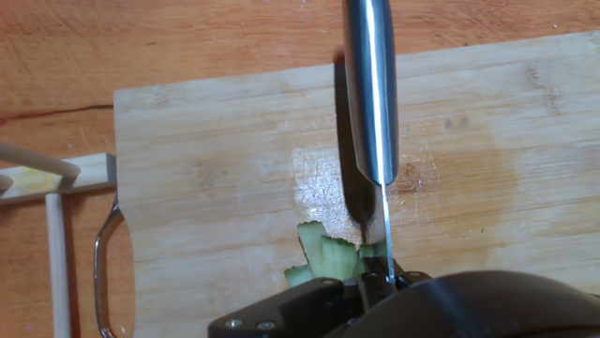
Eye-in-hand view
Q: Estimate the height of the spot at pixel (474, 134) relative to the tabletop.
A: Approx. 19 mm.
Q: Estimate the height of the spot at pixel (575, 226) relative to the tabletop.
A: Approx. 19 mm.
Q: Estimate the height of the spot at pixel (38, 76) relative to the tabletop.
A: Approx. 0 mm.
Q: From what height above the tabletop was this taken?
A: Approx. 278 mm.
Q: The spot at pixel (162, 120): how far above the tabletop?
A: Approx. 16 mm.
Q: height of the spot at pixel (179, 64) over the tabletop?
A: Approx. 0 mm.
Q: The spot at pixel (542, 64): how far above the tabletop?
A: Approx. 20 mm.
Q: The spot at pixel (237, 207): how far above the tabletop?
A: Approx. 15 mm.
